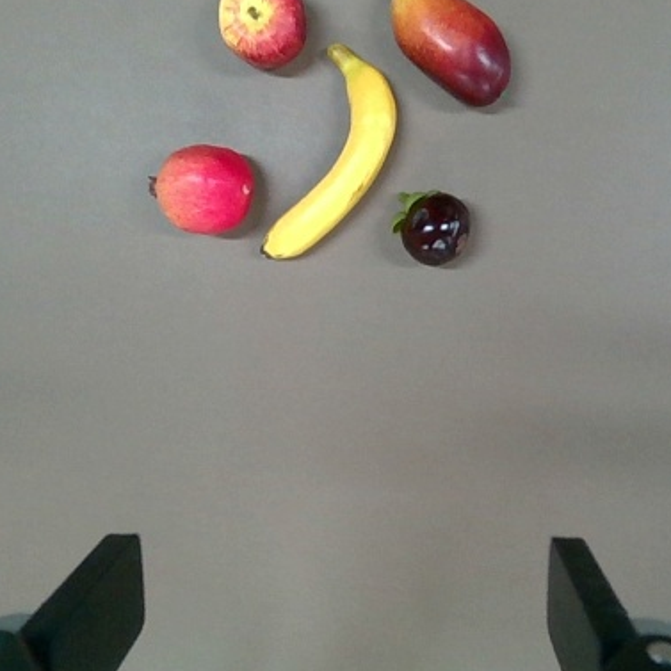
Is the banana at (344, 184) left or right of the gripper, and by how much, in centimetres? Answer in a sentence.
The horizontal offset in the image from the tool tip to the banana at (344, 184) is 2.7cm to the left.
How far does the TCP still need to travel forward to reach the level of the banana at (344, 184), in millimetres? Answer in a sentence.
Projected onto the approach axis, the distance from the fingertips to the banana at (344, 184) comes to 426mm.
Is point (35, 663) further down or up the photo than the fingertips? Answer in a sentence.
Point (35, 663) is further down in the photo.
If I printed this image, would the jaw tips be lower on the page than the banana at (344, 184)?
Yes.
